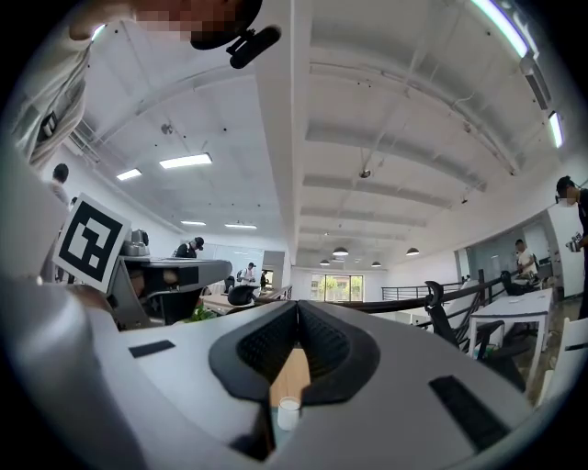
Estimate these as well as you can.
### whats closer to the camera the spot at pixel [215, 157] or the spot at pixel [407, 140]
Reply in plain English.
The spot at pixel [407, 140] is closer.

### Distance of the spot at pixel [377, 234] relative to the spot at pixel [407, 140] (m)? Reply in plain English.
The distance is about 4.66 metres.

### Where along the depth axis is the spot at pixel [374, 292], counting from the camera (m)? Reply in plain English.
Around 6.47 metres.

